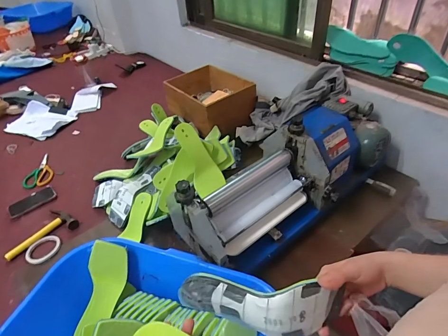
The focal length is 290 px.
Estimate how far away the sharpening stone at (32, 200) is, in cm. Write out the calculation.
Edges: (9, 213), (55, 190)
Real size across the view: about 18.0 cm
Apparent size = sqrt((55 - 9)^2 + (213 - 190)^2) = 51 px
Distance = focal length * real size / apparent size = 290 * 18.0 / 51 = 102.4 cm
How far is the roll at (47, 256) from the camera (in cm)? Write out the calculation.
Edges: (25, 260), (60, 239)
Real size across the view: about 12.2 cm
Apparent size = sqrt((60 - 25)^2 + (260 - 239)^2) = 41 px
Distance = focal length * real size / apparent size = 290 * 12.2 / 41 = 86.3 cm
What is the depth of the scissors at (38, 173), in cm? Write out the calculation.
Edges: (48, 156), (22, 186)
Real size across the view: about 15.7 cm
Apparent size = sqrt((48 - 22)^2 + (186 - 156)^2) = 40 px
Distance = focal length * real size / apparent size = 290 * 15.7 / 40 = 113.8 cm
